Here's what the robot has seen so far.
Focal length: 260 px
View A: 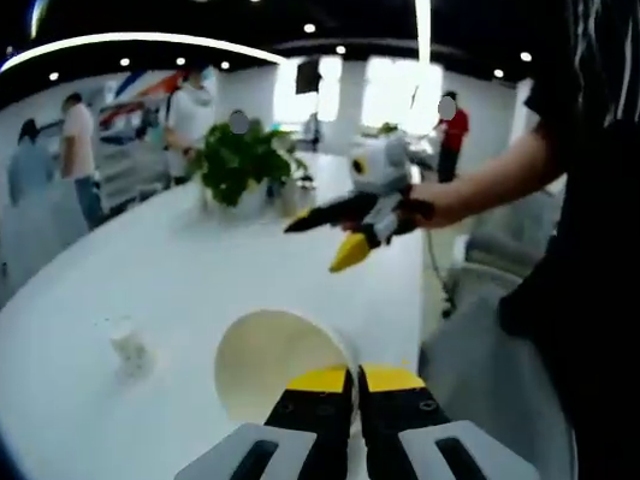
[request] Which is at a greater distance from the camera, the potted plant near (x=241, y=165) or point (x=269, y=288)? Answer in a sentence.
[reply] The potted plant near (x=241, y=165) is the farther one.
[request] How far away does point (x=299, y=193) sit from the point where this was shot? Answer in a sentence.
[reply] It's roughly 32.4 inches from the lens.
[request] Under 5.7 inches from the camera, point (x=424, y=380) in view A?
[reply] No
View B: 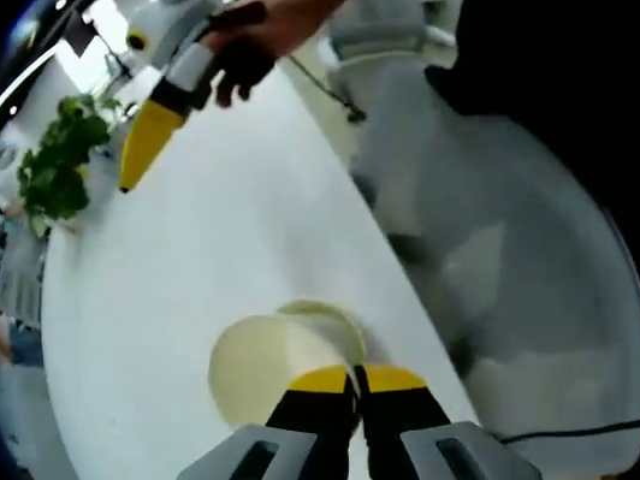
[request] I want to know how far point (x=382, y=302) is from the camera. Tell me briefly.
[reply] About 10.0 inches.
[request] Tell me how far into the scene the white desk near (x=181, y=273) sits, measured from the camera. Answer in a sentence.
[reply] That's 13.2 inches.
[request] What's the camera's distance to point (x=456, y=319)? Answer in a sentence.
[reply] The depth is 9.4 inches.
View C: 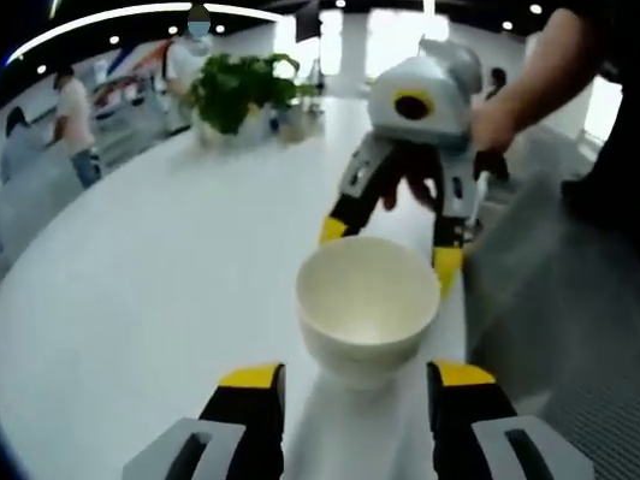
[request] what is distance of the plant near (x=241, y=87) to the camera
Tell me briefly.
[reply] 22.3 inches.
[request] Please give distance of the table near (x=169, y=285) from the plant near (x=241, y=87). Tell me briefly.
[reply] roughly 21.1 inches
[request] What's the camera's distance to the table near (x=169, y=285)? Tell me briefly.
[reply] Depth: 11.4 inches.
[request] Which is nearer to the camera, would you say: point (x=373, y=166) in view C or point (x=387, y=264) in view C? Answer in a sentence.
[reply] It's point (x=387, y=264) in view C.
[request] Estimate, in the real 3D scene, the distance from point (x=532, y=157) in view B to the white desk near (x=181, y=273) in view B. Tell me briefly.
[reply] Just about 16.9 inches.
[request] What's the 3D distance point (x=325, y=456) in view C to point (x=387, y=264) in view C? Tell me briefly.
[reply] About 6.0 inches.
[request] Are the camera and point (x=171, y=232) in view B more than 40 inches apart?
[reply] No
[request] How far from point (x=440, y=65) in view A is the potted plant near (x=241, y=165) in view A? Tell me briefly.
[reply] Estimated: 211.8 inches.
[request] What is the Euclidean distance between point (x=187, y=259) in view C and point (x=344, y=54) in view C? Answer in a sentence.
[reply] The distance is about 218.7 inches.
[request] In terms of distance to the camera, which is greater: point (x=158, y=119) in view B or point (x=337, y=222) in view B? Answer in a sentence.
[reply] That's point (x=337, y=222) in view B.
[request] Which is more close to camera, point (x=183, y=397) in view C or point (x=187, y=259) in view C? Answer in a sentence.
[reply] It looks like point (x=183, y=397) in view C is nearer.
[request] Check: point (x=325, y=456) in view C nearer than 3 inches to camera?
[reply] No
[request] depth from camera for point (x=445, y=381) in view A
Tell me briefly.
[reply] Approximately 11.3 inches.
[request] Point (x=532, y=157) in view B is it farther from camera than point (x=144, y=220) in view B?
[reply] No
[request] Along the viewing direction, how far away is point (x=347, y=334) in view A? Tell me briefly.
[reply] Roughly 16.3 inches from the viewpoint.
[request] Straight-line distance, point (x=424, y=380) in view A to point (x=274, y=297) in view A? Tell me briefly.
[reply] Approximately 12.5 inches.
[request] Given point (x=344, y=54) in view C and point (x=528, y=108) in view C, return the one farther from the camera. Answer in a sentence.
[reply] It would be point (x=344, y=54) in view C.
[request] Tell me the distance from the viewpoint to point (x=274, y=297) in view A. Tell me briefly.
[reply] 19.4 inches or so.
